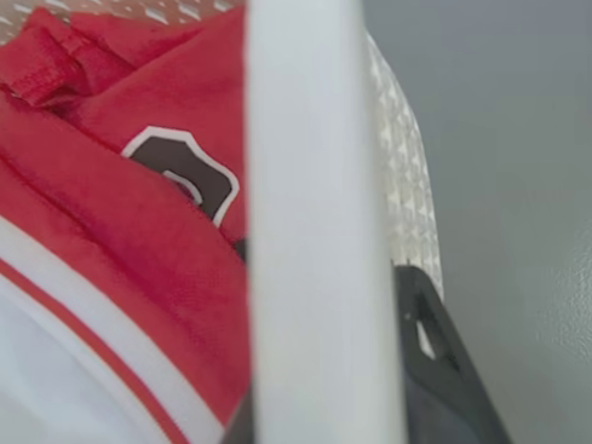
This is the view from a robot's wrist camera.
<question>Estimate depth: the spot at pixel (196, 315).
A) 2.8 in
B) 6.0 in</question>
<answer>B)</answer>
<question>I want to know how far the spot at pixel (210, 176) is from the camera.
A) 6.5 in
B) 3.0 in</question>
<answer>A)</answer>
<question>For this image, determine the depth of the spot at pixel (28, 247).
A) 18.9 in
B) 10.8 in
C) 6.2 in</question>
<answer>C)</answer>
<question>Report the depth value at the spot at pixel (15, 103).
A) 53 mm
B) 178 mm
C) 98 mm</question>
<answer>B)</answer>
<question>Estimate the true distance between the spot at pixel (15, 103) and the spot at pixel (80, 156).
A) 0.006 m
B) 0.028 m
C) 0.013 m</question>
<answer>B)</answer>
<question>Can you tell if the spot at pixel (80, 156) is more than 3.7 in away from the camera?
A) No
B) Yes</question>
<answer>B)</answer>
